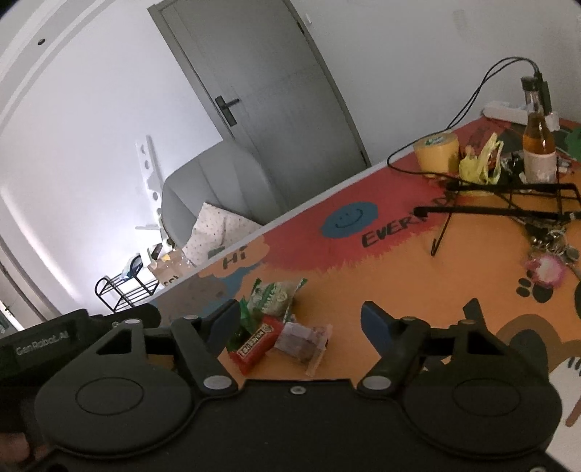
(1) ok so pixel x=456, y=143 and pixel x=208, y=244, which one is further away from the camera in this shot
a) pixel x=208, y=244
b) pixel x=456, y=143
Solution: a) pixel x=208, y=244
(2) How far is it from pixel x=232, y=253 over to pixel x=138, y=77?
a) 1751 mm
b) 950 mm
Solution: a) 1751 mm
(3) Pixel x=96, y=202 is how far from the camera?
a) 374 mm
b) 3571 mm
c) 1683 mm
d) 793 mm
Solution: c) 1683 mm
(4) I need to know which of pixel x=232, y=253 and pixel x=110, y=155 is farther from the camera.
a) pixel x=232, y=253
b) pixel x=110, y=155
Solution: b) pixel x=110, y=155
